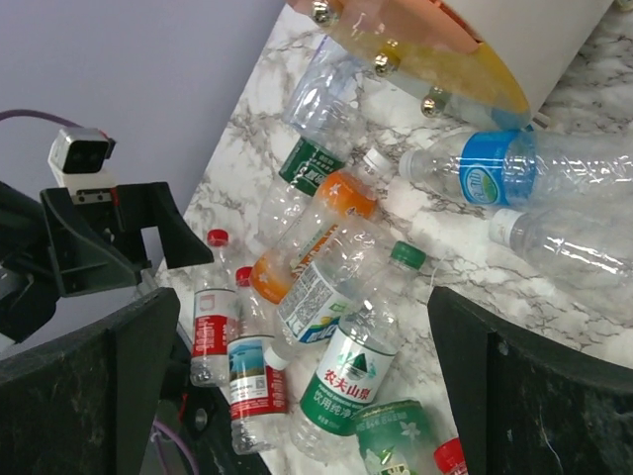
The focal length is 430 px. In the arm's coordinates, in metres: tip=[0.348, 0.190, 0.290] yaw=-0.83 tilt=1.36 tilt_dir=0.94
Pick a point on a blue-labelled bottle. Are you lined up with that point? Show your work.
Blue-labelled bottle: pixel (606, 173)
Where the gripper would land if lowered vertically: (547, 362)
Gap right in the image ~ 0.077 m
Gap up in the image ~ 0.127 m
Image right, in the arm's axes = (cos(yaw), sin(yaw)) = (cos(-0.83), sin(-0.83)) = (0.675, -0.738)
Image up, in the arm's axes = (-sin(yaw), cos(yaw)) = (0.738, 0.675)
Move = gap right * image right + gap up * image up = 0.077 * (0.675, -0.738) + 0.127 * (0.738, 0.675) = (0.146, 0.029) m
Goal = tip + move = (0.348, 0.190) + (0.146, 0.029) = (0.494, 0.219) m
Distance to move = sqrt(0.146**2 + 0.029**2) = 0.149 m
Lined up (within 0.02 m)? 0.149 >= 0.02, so no
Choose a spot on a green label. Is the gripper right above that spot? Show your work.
Green label: pixel (310, 163)
Where the gripper would land if lowered vertically: (547, 362)
Gap right in the image ~ -0.201 m
Gap up in the image ~ 0.245 m
Image right, in the arm's axes = (cos(yaw), sin(yaw)) = (cos(-0.83), sin(-0.83)) = (0.675, -0.738)
Image up, in the arm's axes = (-sin(yaw), cos(yaw)) = (0.738, 0.675)
Move = gap right * image right + gap up * image up = -0.201 * (0.675, -0.738) + 0.245 * (0.738, 0.675) = (0.045, 0.314) m
Goal = tip + move = (0.348, 0.190) + (0.045, 0.314) = (0.393, 0.504) m
Distance to move = sqrt(0.045**2 + 0.314**2) = 0.317 m
Lined up (within 0.02 m)? 0.317 >= 0.02, so no
